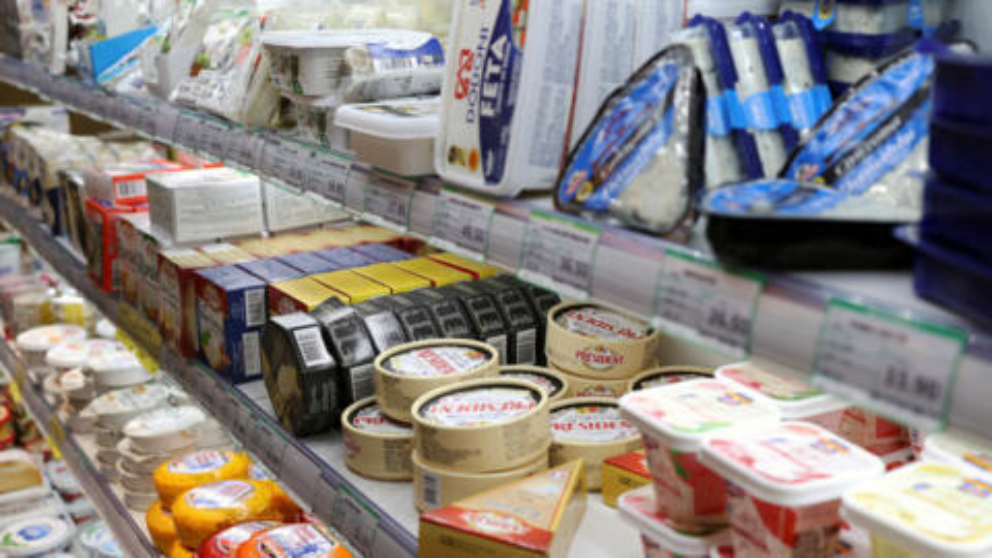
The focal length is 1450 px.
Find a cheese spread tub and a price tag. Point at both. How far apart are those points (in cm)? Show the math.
Cheese spread tub: at (685, 441), depth ≈ 92.5 cm
Price tag: at (889, 362), depth ≈ 73.8 cm
Difference in the image plane ≈ 10.0 cm
Depth difference = 92.5 - 73.8 = 18.7 cm
Distance = sqrt(difference in the image plane^2 + depth difference^2) = sqrt(10.0^2 + 18.7^2) = 21.2 cm
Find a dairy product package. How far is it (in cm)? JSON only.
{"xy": [641, 149], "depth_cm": 90.5}
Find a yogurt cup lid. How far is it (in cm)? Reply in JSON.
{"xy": [790, 463], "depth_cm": 89.2}
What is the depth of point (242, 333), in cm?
149.9
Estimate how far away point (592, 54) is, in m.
1.008
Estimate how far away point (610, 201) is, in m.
0.916
